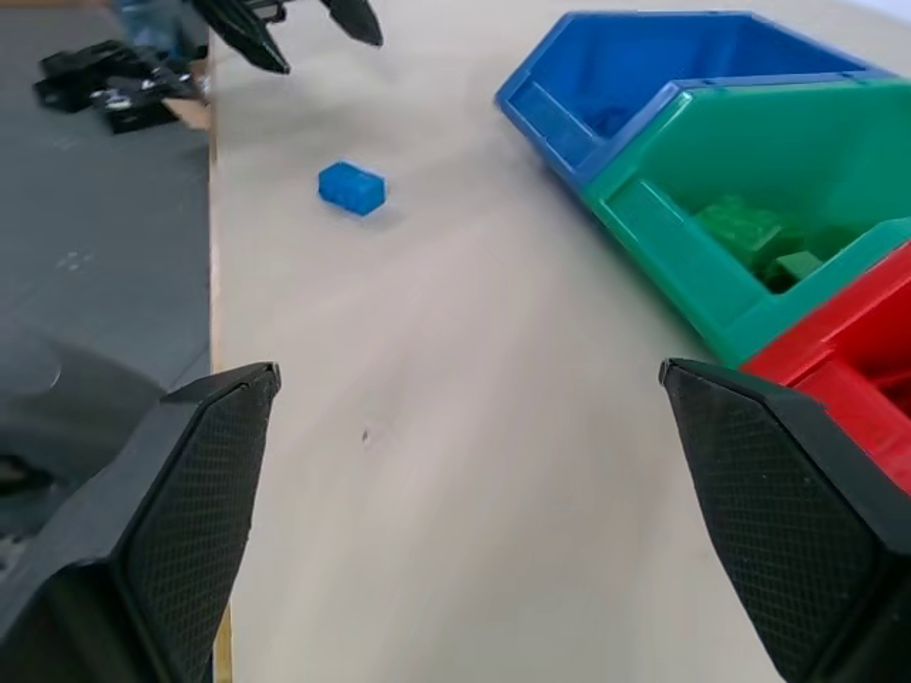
Depth of the blue block from the viewer?
A) 57 cm
B) 113 cm
C) 29 cm

C

How much does the blue block measure along its longest side?
A) 2 cm
B) 7 cm
C) 4 cm
D) 15 cm

C

Could you tell me whether the blue block would fit into a gap 5 cm wide?
A) No
B) Yes

B

